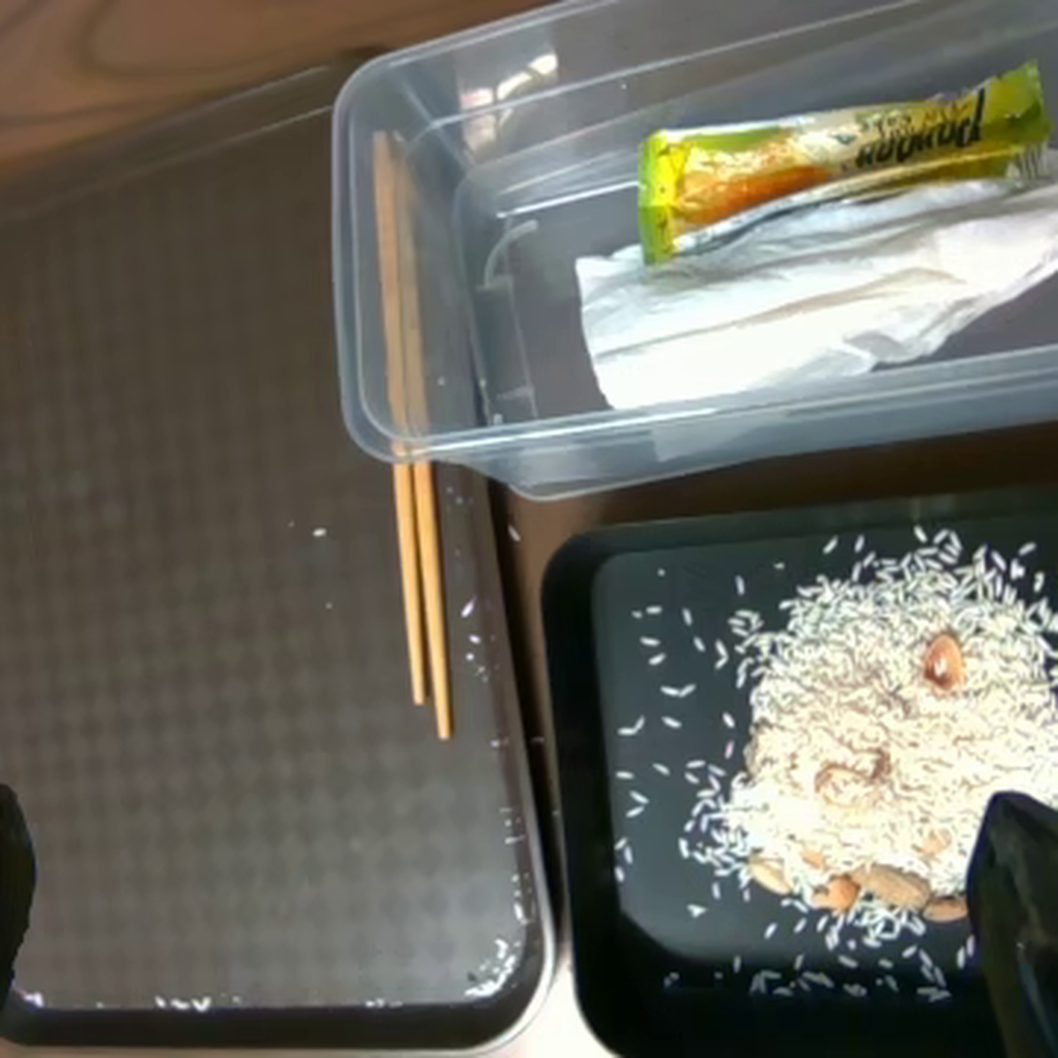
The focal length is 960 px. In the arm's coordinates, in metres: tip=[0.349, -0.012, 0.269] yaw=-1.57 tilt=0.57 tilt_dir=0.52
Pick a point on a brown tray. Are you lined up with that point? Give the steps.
Brown tray: pixel (292, 853)
Going straight down, the gripper lands at: (714, 662)
Offset right in the picture ≈ -0.176 m
Offset up in the picture ≈ -0.087 m
Picture right, in the arm's axes = (cos(yaw), sin(yaw)) = (cos(-1.57), sin(-1.57)) = (0.001, -1.000)
Picture up, in the arm's axes = (-sin(yaw), cos(yaw)) = (1.000, 0.001)
Move = offset right × picture right + offset up × picture up = -0.176 × (0.001, -1.000) + (-0.087) × (1.000, 0.001) = (-0.087, 0.176) m
Goal = tip + move = (0.349, -0.012) + (-0.087, 0.176) = (0.262, 0.164) m
Length of the move = √((-0.087)² + 0.176²) = 0.196 m
Lined up (within 0.02 m)? 0.196 ≥ 0.02, so no
